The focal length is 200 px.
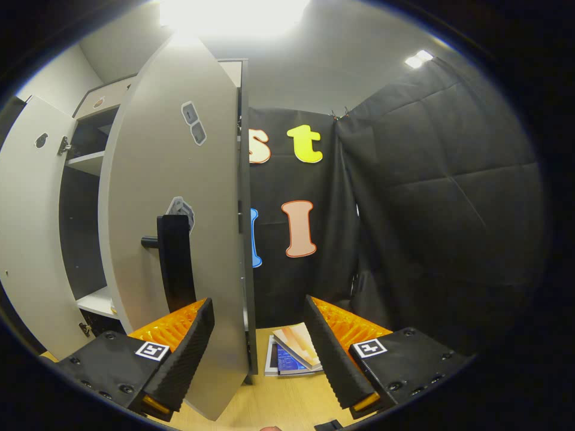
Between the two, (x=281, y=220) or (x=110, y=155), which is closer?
(x=110, y=155)

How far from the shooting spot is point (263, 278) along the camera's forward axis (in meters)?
0.878

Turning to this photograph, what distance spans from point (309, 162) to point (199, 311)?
3.267 ft

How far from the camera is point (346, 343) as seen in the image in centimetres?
7.8

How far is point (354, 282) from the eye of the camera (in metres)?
1.027

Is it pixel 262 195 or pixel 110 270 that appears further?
pixel 262 195

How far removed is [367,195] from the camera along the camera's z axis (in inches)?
35.55

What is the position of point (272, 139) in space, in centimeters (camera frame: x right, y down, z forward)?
(-6.0, -45.3, 96.8)

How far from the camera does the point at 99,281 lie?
37.1 centimetres

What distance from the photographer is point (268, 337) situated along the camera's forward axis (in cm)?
77.4

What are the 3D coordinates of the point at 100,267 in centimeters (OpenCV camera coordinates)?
(-58.8, 17.8, 39.3)

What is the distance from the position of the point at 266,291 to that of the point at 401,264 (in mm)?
640

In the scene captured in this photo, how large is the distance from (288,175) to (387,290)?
0.788 metres

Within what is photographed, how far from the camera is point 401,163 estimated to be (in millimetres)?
645

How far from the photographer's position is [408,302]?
2.089 ft

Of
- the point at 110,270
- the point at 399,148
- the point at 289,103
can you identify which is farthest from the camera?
the point at 289,103

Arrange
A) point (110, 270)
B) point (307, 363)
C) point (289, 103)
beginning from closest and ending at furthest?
1. point (110, 270)
2. point (307, 363)
3. point (289, 103)

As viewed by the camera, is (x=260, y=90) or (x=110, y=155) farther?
(x=260, y=90)

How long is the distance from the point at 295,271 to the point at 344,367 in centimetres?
90.2

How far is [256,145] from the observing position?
0.921 metres

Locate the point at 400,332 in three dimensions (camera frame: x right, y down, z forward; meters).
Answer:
(0.066, 0.066, 0.074)

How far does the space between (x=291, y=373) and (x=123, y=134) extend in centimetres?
81.6

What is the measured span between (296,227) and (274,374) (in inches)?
28.98
